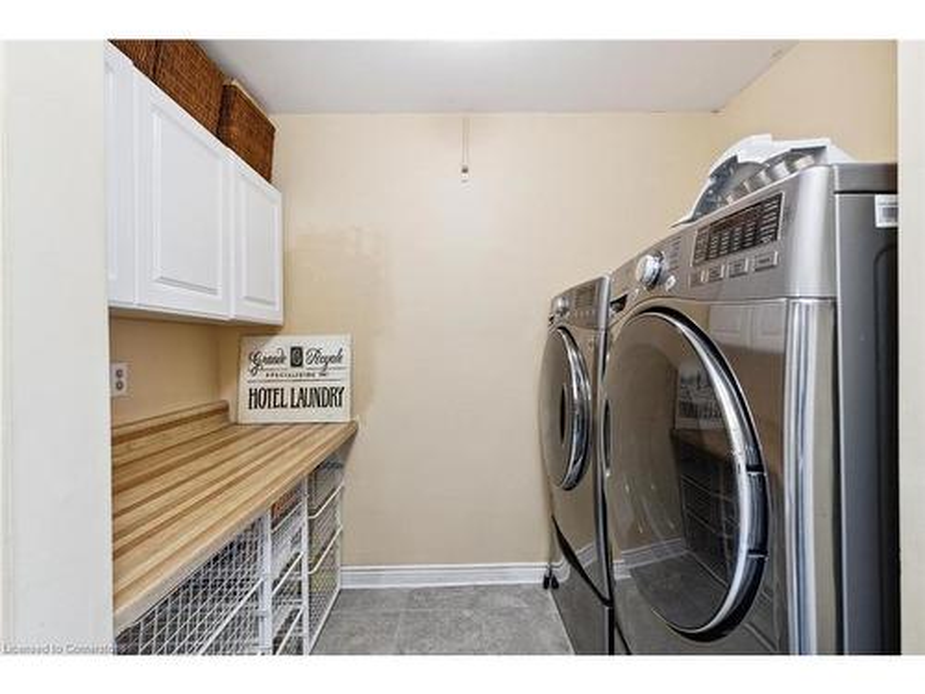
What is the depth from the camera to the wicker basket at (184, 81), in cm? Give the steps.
Edge pixels: (159, 40), (214, 134)
True size parallel to the image plane ≈ 38.0 cm
Apparent size = sqrt((214 - 159)^2 + (134 - 40)^2) = 109 px
Focal length ≈ 440 px
Distance = focal length * true size / apparent size = 440 * 38.0 / 109 = 153.4 cm
